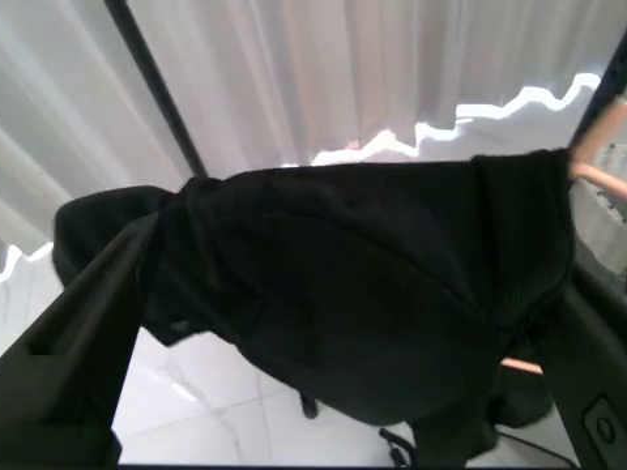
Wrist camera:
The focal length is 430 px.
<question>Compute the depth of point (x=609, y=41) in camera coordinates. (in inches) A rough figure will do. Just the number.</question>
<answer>58</answer>
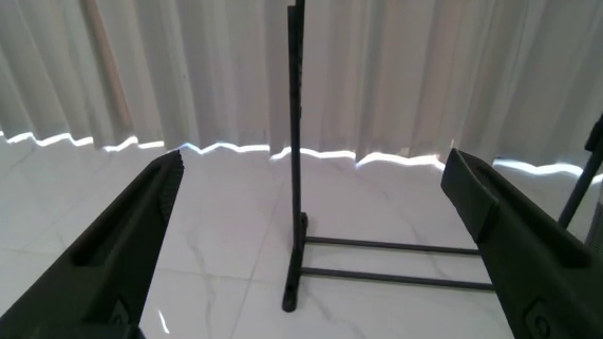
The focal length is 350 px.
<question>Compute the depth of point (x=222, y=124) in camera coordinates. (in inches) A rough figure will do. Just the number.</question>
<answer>63</answer>
